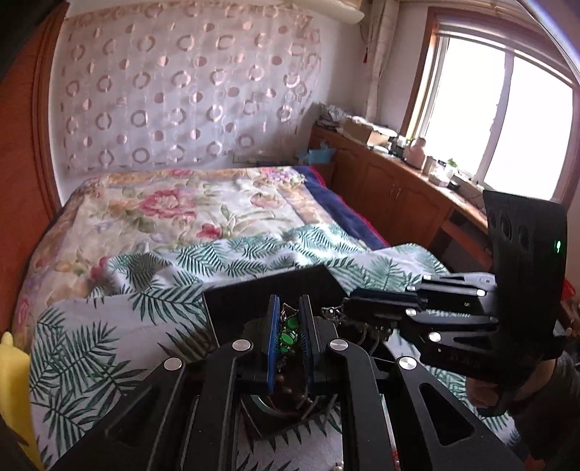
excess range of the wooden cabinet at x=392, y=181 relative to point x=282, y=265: 0.73 m.
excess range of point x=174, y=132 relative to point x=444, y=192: 0.38 m.
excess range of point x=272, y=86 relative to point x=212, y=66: 0.30 m.
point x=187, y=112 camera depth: 1.41 m.
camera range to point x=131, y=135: 1.28 m.
